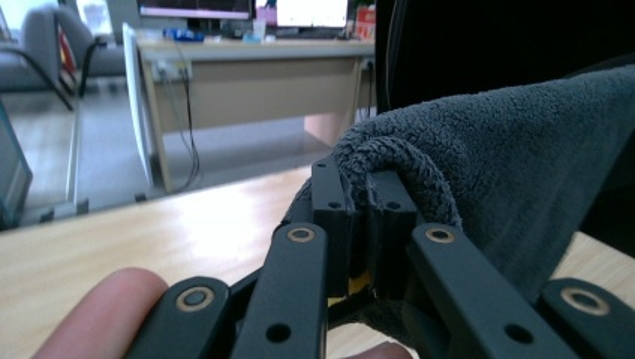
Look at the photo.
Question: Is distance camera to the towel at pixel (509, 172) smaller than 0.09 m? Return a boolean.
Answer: false

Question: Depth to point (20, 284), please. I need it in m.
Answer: 0.363 m

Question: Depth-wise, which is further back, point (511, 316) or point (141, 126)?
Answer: point (141, 126)

